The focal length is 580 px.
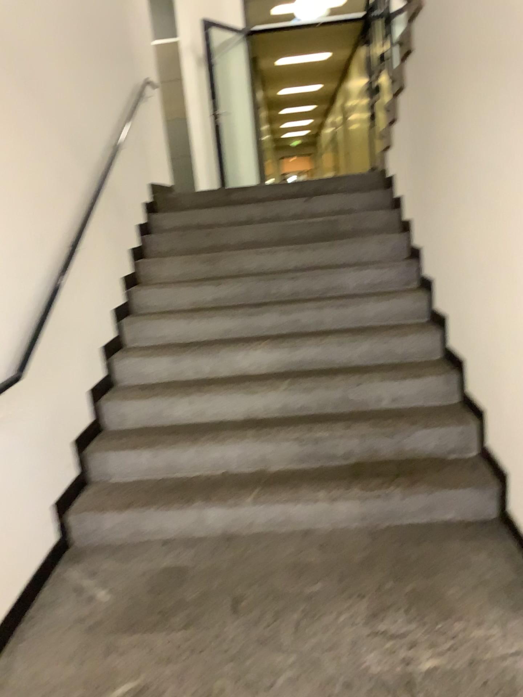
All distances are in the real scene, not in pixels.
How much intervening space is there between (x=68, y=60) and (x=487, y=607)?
326 cm

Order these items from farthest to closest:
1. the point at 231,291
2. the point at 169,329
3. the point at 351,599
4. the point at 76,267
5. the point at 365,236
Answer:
the point at 365,236
the point at 231,291
the point at 169,329
the point at 76,267
the point at 351,599

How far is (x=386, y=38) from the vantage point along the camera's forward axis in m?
3.92

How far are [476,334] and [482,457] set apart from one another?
23.9 inches

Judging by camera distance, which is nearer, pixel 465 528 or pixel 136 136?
pixel 465 528

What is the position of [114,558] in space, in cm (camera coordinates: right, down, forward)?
(-63, 94, 249)

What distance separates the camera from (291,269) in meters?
4.00

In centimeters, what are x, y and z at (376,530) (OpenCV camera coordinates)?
(50, 83, 250)

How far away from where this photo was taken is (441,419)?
291cm

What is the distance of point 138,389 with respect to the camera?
324 cm

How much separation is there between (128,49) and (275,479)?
3671mm

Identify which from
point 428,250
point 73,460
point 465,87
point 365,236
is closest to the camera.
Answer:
point 465,87

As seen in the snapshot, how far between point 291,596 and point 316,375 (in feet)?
4.37

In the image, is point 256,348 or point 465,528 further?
point 256,348

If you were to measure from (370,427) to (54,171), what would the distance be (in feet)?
6.62

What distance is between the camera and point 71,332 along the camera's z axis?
113 inches

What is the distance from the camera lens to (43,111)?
275 centimetres

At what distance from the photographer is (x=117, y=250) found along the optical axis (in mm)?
3812

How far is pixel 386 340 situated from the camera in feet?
11.0

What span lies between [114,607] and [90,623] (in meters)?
0.11

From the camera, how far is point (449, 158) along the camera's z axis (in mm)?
2727

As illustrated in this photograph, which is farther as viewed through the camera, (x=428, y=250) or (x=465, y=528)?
(x=428, y=250)

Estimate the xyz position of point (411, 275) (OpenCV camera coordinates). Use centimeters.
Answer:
(97, -42, 368)
